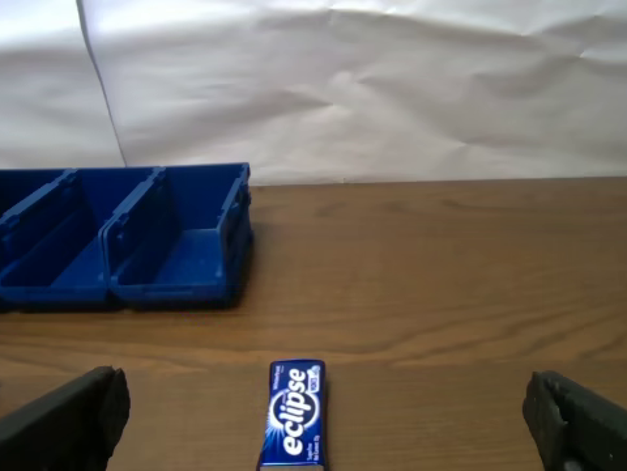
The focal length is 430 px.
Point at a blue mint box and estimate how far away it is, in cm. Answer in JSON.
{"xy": [294, 440], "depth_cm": 24.6}
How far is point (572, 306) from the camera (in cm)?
37.3
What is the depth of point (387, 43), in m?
0.51
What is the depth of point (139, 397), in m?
0.30
